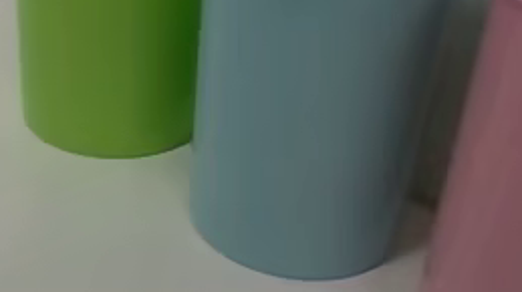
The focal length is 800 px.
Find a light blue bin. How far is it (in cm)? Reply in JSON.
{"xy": [321, 31], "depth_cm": 42.3}
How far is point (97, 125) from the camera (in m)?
0.604
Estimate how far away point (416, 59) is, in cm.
44.1
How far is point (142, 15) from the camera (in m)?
0.559
